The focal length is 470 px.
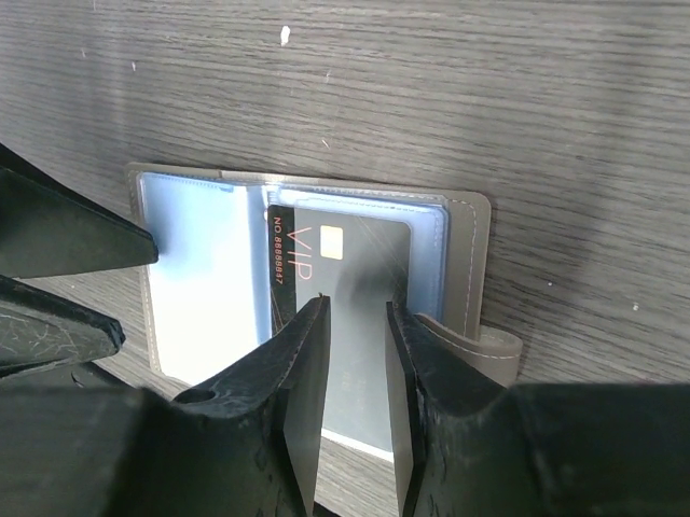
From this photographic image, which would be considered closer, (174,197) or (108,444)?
(108,444)

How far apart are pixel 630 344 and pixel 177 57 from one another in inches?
7.25

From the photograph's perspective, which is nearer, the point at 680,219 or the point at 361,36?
the point at 680,219

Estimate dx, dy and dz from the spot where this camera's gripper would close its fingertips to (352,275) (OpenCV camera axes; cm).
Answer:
(0.0, -1.2, 0.9)

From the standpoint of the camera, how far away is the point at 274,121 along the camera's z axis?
166 mm

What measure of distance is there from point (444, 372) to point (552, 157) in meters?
0.069

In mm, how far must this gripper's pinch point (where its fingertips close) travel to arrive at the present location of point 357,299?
11

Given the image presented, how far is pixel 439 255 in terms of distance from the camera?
14.3 cm

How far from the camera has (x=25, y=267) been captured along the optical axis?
0.195m

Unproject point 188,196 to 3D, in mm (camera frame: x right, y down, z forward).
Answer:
(-63, -25, 190)

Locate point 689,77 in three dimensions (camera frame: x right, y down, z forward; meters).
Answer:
(0.078, -0.041, 0.101)

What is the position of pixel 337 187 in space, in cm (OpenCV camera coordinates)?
(-0.2, -2.4, 15.7)

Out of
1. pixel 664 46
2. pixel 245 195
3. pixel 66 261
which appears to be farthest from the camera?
pixel 66 261

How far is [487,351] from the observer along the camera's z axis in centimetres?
14.1

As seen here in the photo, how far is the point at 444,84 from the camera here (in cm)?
13.1

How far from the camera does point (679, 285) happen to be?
11.3 cm

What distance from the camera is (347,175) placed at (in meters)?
0.156

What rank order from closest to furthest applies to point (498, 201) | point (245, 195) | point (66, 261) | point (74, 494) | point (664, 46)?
1. point (74, 494)
2. point (664, 46)
3. point (498, 201)
4. point (245, 195)
5. point (66, 261)

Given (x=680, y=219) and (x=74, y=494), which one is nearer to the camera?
(x=74, y=494)

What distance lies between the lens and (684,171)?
0.349ft

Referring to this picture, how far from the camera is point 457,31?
0.125m

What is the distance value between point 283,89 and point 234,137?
2.9cm

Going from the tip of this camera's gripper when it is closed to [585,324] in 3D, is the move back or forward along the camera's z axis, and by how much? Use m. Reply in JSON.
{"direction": "back", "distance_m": 0.022}

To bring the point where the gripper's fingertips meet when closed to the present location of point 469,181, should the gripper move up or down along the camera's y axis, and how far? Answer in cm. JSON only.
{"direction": "up", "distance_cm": 4.0}

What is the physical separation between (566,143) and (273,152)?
9.8 centimetres

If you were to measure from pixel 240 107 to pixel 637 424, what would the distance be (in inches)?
6.53

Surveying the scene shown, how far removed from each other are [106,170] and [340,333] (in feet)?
0.471
